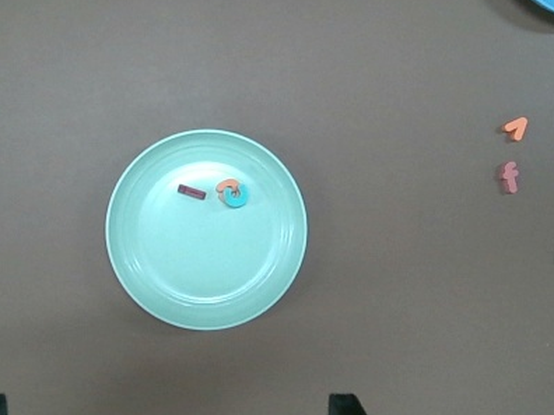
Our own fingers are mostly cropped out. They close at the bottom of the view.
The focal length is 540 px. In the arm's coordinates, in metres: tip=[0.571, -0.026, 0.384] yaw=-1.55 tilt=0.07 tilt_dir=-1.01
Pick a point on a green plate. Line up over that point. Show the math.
Green plate: at (171, 264)
Spot straight below the gripper: (171, 242)
Offset right in the picture ≈ 0.000 m
Offset up in the picture ≈ -0.022 m
Picture right, in the arm's axes = (cos(yaw), sin(yaw)) = (cos(-1.55), sin(-1.55)) = (0.021, -1.000)
Picture up, in the arm's axes = (-sin(yaw), cos(yaw)) = (1.000, 0.021)
Move = offset right × picture right + offset up × picture up = 0.000 × (0.021, -1.000) + (-0.022) × (1.000, 0.021) = (-0.022, 0.000) m
Target = tip + move = (0.571, -0.026) + (-0.022, 0.000) = (0.549, -0.026) m
Length of the move = √((-0.022)² + 0.000²) = 0.022 m
Lined up to begin with (within 0.02 m)? 0.022 ≥ 0.02, so no
